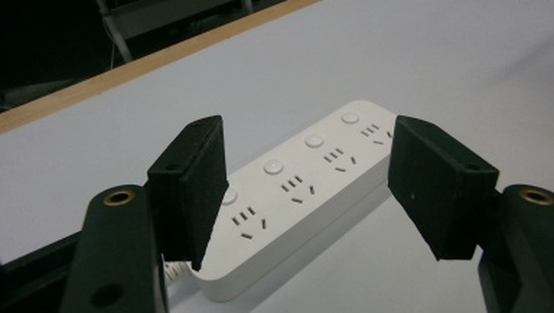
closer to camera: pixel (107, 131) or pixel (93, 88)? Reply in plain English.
It looks like pixel (107, 131) is nearer.
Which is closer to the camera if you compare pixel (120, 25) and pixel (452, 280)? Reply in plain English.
pixel (452, 280)
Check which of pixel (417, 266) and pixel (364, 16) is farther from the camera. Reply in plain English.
Pixel (364, 16) lies farther out.
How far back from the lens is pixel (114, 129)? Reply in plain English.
Looks like 36 cm.
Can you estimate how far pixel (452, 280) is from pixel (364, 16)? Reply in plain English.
It comes to 44 cm.
